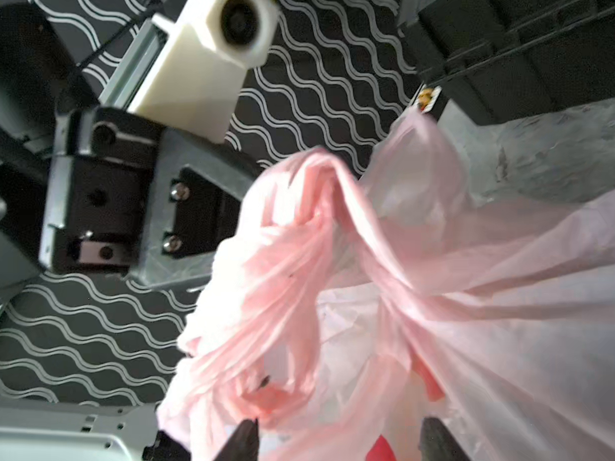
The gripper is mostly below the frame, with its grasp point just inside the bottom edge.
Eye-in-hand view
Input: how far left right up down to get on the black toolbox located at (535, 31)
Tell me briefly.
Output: 16.0 centimeters right and 11.2 centimeters up should do it.
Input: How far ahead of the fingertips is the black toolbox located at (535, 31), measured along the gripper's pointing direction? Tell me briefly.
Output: 26.6 centimeters more.
